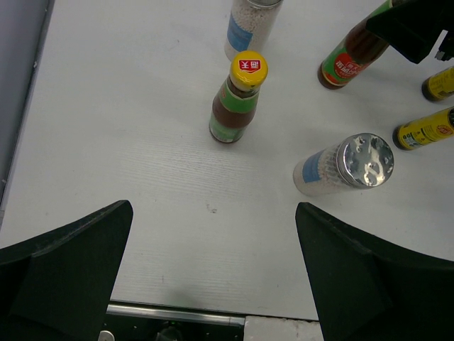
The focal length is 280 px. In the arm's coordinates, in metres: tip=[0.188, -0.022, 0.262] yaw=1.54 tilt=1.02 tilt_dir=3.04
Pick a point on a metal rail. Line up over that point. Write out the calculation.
Metal rail: pixel (177, 314)
Where the gripper would land: (201, 210)
Error right in the image: about -0.031 m
Error up in the image: about -0.144 m
Image right, in the arm's axes = (cos(yaw), sin(yaw)) = (cos(1.54), sin(1.54)) = (0.031, 1.000)
Image up, in the arm's axes = (-sin(yaw), cos(yaw)) = (-1.000, 0.031)
Move = error right * image right + error up * image up = -0.031 * (0.031, 1.000) + (-0.144) * (-1.000, 0.031) = (0.143, -0.035) m
New position = tip + move = (0.188, -0.022) + (0.143, -0.035) = (0.331, -0.057) m
Length of the move = sqrt(0.143^2 + (-0.035)^2) = 0.147 m
Lined up to begin with (within 0.02 m)? 0.147 >= 0.02, so no
